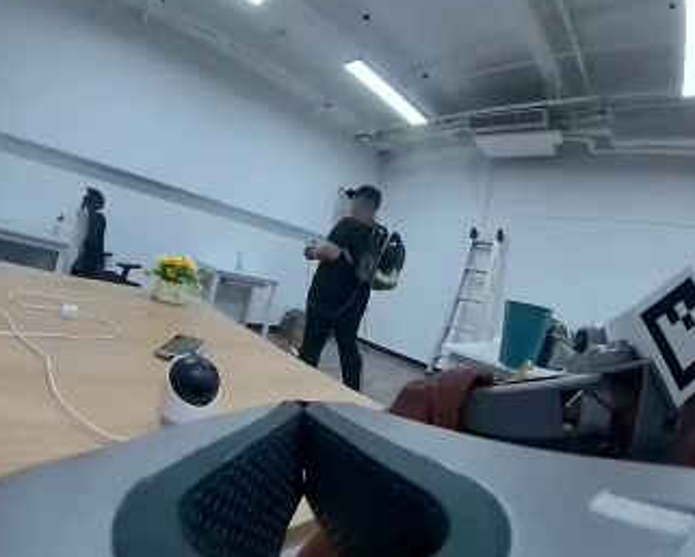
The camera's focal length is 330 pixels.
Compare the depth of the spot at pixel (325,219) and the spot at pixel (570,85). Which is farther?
The spot at pixel (325,219).
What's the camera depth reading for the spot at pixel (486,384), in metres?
Around 0.21 metres.
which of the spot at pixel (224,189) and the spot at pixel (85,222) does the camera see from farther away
The spot at pixel (224,189).
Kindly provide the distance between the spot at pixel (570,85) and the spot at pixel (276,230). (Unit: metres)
Around 3.84 metres.
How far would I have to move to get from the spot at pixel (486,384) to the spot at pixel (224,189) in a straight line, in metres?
Around 3.68 metres.
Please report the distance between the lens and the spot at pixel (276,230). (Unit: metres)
Around 4.06 metres.
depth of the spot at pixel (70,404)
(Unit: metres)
Around 0.33 metres.
